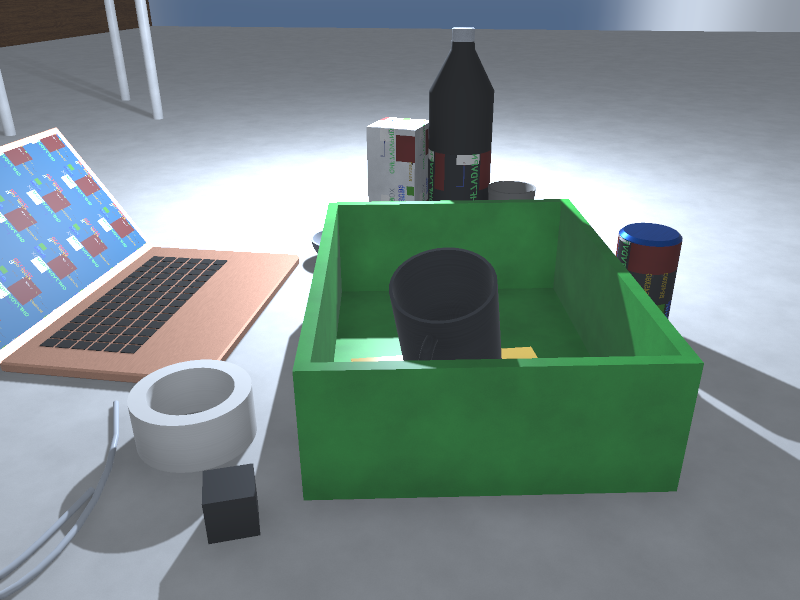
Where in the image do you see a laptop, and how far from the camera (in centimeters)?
[109,278], 91.7 centimeters

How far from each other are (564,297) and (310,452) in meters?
0.43

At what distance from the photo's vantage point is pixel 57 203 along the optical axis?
900 millimetres

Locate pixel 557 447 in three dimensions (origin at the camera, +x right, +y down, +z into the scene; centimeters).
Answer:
(12.2, 11.4, 53.4)

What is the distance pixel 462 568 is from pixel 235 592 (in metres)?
0.16

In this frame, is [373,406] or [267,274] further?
[267,274]

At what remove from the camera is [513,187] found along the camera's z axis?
977mm

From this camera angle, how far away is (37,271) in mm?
821

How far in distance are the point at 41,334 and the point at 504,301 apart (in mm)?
545

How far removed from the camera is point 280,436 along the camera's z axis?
0.62 meters

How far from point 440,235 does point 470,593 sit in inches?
19.28

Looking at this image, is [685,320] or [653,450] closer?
[653,450]

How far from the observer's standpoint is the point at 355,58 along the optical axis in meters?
3.27

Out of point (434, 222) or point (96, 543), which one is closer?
point (96, 543)

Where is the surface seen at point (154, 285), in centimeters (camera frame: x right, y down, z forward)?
(-31.8, -1.9, 89.6)

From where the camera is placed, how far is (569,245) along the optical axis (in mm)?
821

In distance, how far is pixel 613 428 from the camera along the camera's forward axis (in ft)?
1.73

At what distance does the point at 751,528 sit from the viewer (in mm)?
519
